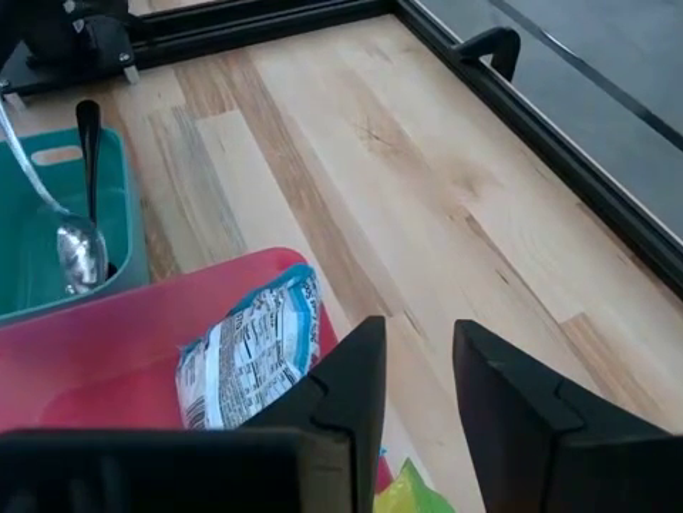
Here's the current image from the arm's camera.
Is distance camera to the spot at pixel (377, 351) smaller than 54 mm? No.
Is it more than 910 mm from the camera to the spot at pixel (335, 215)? No.
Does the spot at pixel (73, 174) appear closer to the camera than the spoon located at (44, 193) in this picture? No.
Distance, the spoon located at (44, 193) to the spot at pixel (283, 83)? It's about 251 mm.
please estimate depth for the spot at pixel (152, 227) Roughly 377 mm from the viewpoint.
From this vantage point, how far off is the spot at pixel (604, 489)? That's 46 mm.
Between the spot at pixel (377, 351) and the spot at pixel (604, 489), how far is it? Straight line: 45 mm.
